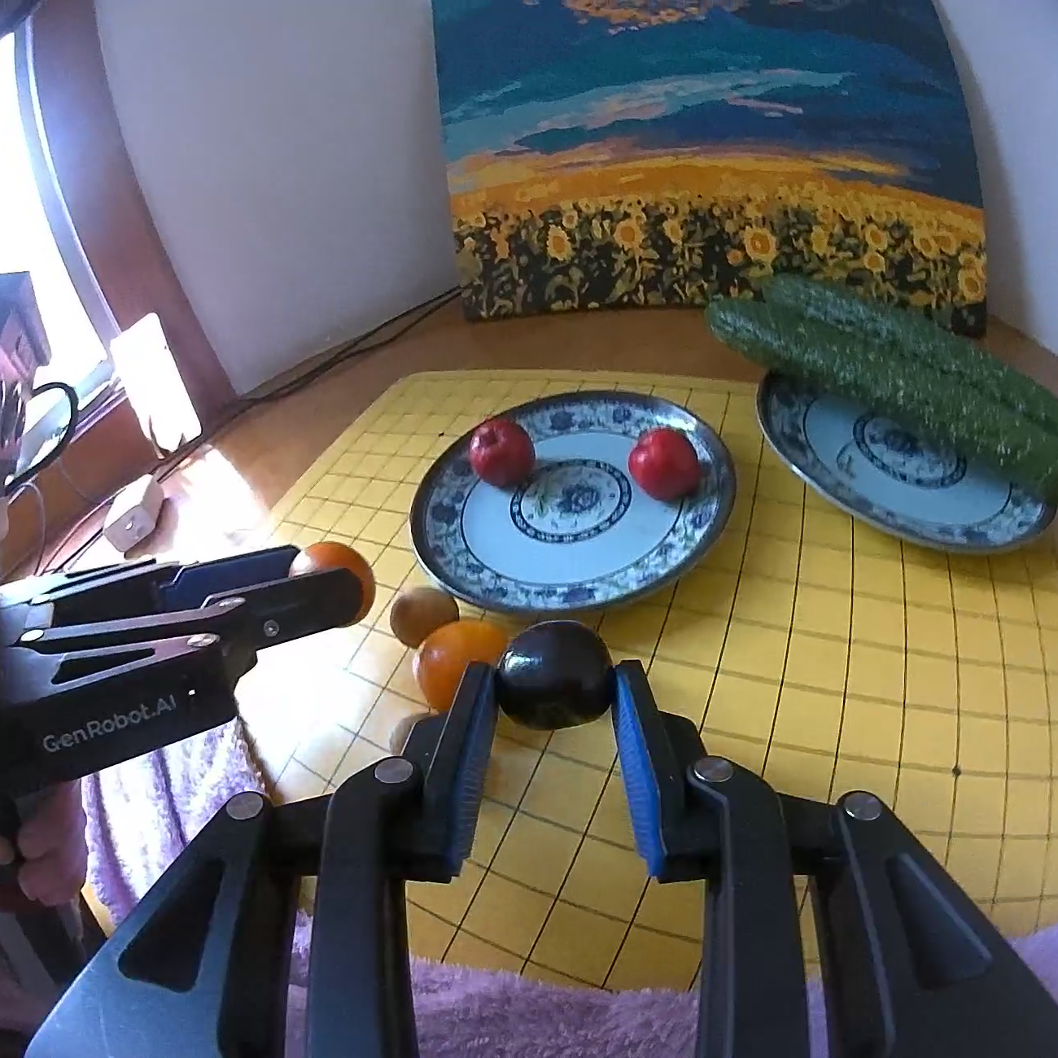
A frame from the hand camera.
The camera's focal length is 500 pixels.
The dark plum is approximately 2.8cm in width.
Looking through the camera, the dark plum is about 11.1cm away.
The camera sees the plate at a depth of 19.3cm.
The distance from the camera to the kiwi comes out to 18.6cm.
